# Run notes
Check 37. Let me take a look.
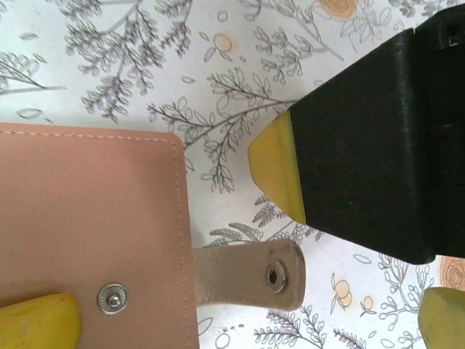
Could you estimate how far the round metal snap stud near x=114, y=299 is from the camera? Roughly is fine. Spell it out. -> one hundred one millimetres
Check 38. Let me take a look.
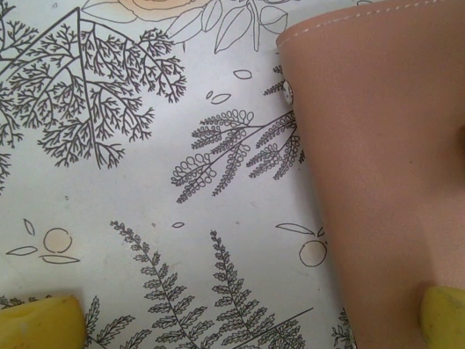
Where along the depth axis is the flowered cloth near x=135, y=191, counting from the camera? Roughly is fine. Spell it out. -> ninety-nine millimetres
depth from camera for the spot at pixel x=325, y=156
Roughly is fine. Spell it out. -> ninety-one millimetres
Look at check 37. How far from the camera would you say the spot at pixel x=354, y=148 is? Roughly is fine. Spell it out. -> ninety millimetres
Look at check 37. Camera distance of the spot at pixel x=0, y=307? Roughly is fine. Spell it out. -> eighty-eight millimetres
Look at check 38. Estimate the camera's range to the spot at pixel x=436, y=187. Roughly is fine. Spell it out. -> ninety millimetres
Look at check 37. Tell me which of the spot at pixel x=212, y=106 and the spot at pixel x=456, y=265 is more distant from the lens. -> the spot at pixel x=456, y=265
